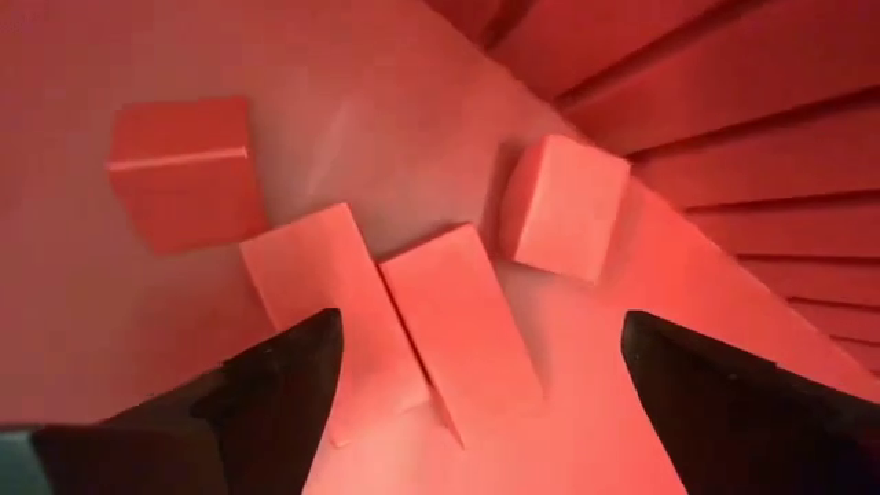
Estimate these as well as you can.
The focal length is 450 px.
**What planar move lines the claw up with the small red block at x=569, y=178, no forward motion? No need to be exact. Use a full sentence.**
Getting the TCP in line with the small red block at x=569, y=178 takes 3 centimetres to the right and 3 centimetres up.

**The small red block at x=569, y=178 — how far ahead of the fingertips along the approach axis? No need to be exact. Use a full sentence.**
The forward offset of the small red block at x=569, y=178 from the gripper's fingertips along the gripper's axis is 4 centimetres.

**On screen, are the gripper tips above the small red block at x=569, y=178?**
No.

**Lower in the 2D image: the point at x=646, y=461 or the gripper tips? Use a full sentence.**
In the 2D image, the point at x=646, y=461 appears lower than the gripper tips.

